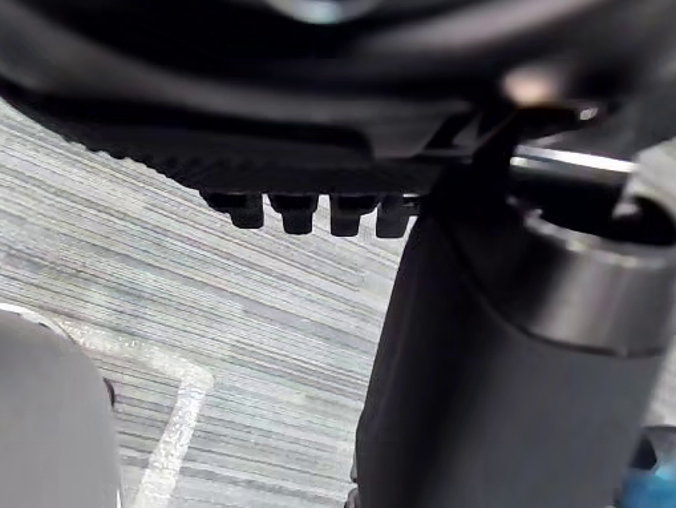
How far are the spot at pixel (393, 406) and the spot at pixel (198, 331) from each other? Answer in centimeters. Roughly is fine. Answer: 54
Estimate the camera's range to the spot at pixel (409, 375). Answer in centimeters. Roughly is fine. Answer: 6
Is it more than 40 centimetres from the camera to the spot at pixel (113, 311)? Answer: Yes.
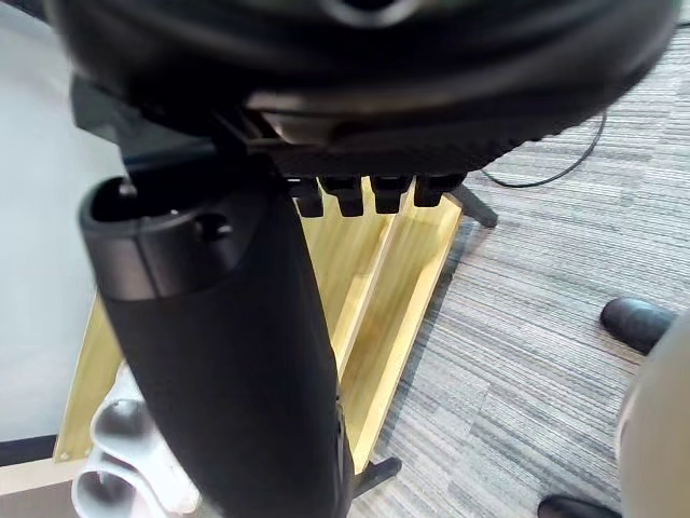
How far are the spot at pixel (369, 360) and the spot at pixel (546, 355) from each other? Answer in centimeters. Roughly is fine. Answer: 30
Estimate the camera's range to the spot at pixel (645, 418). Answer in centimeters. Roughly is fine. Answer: 17
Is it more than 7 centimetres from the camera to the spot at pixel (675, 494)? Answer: Yes.
